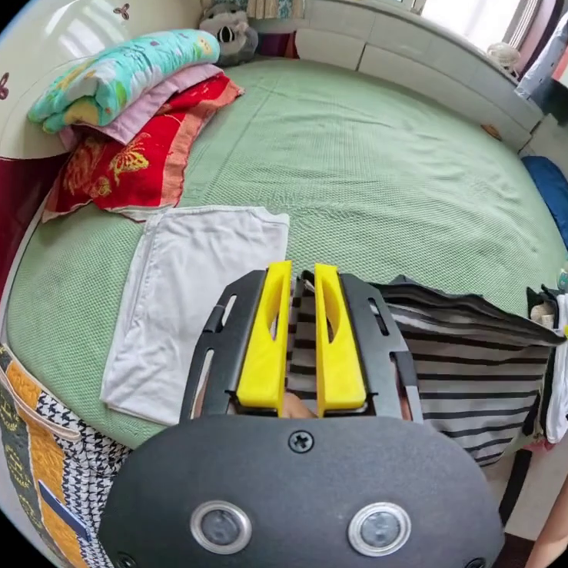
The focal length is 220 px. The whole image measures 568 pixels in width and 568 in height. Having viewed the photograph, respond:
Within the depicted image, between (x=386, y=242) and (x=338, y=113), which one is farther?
(x=338, y=113)

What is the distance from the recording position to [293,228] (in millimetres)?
411

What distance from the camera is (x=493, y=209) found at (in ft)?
1.617

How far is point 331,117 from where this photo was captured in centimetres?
59.2

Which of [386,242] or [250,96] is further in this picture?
[250,96]

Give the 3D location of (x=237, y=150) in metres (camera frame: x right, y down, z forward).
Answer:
(-0.130, -0.355, 0.507)

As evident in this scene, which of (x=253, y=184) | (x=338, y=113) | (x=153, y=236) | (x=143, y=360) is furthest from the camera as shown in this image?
(x=338, y=113)

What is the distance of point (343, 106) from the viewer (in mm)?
637

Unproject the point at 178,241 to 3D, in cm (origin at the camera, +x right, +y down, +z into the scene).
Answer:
(-20.5, -8.0, 38.9)

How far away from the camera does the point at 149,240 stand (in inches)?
15.08

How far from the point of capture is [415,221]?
437 millimetres

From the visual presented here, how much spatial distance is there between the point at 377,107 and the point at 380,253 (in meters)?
0.758

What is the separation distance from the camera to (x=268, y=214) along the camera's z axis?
420 millimetres

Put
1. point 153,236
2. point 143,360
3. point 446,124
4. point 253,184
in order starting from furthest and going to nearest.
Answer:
point 446,124
point 253,184
point 153,236
point 143,360

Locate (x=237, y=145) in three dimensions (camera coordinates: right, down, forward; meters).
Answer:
(-0.136, -0.376, 0.515)

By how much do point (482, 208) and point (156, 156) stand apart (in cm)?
95.2

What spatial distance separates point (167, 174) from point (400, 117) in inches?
36.01

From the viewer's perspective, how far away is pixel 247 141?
20.54 inches

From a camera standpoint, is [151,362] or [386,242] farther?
[386,242]

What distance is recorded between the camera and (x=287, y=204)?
0.435m

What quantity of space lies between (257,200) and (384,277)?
0.308 metres

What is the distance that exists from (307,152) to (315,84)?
57.8 cm

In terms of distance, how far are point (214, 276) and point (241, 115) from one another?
22.72 inches
